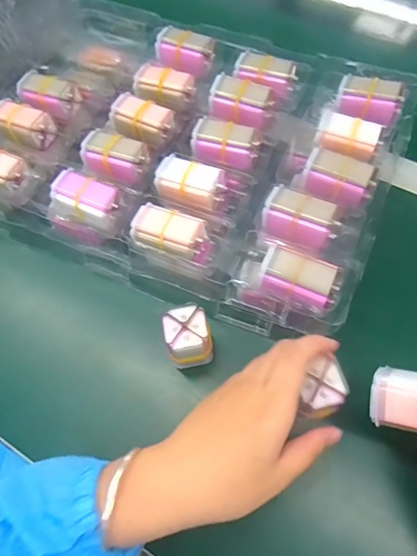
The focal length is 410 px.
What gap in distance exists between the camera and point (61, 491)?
0.835 ft

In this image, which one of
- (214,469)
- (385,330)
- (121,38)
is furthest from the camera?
(121,38)

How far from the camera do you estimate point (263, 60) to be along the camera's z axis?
16.41 inches

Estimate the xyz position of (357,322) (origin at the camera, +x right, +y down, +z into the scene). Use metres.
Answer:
(0.167, 0.050, 0.458)

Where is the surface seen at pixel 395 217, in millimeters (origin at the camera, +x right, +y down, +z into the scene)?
(206, -67, 454)

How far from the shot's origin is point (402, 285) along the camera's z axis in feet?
1.478

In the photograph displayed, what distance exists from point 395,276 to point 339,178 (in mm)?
162

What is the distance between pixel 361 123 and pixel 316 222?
12.1 centimetres

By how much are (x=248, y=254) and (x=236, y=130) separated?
0.117 metres

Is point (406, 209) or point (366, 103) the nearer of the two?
point (366, 103)

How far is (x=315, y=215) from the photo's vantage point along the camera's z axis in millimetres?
331

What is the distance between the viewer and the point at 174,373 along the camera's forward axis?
1.158ft

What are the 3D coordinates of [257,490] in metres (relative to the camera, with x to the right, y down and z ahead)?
(0.031, 0.132, 0.255)

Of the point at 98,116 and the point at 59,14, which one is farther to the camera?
the point at 59,14

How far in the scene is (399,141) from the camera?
15.80 inches

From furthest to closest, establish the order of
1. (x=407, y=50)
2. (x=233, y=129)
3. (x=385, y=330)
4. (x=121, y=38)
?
(x=407, y=50) > (x=121, y=38) > (x=385, y=330) > (x=233, y=129)

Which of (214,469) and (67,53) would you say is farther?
(67,53)

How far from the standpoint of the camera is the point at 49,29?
0.526m

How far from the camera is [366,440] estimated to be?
41.5 centimetres

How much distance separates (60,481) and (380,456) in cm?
30.2

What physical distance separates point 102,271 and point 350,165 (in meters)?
0.249

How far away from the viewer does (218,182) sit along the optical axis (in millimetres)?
361

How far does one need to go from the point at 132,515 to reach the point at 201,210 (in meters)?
0.237
